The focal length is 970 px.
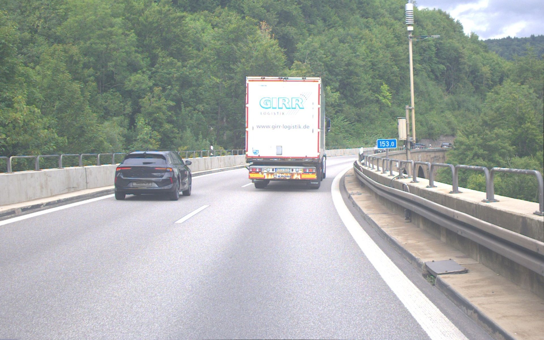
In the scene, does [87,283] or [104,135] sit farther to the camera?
[104,135]

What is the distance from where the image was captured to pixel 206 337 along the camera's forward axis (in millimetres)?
7806

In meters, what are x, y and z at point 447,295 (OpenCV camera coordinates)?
(1.83, 1.32, 10.02)

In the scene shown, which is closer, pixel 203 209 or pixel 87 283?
pixel 87 283

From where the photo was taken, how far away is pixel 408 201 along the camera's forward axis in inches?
710

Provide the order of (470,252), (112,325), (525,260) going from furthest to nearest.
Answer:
1. (470,252)
2. (525,260)
3. (112,325)

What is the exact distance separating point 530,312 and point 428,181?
33.1ft

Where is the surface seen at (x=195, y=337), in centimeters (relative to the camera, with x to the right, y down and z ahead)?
(-60, 137, 784)

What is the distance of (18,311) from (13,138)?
1926 centimetres

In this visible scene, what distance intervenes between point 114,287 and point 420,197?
718 cm

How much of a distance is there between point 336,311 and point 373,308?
0.47 m

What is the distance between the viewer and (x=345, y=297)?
10072 millimetres

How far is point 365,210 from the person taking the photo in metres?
23.1

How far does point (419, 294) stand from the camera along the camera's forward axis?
33.5ft

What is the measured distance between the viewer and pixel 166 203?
82.9ft

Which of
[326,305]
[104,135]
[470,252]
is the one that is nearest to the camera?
[326,305]

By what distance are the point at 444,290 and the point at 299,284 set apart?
5.42ft

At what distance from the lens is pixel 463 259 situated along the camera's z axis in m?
12.0

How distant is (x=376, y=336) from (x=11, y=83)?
25784 millimetres

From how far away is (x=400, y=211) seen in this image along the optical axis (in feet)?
68.2

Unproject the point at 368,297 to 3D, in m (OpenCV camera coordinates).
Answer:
(1.00, 1.33, 9.93)

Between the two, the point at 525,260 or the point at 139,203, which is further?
the point at 139,203

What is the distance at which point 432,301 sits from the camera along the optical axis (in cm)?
976
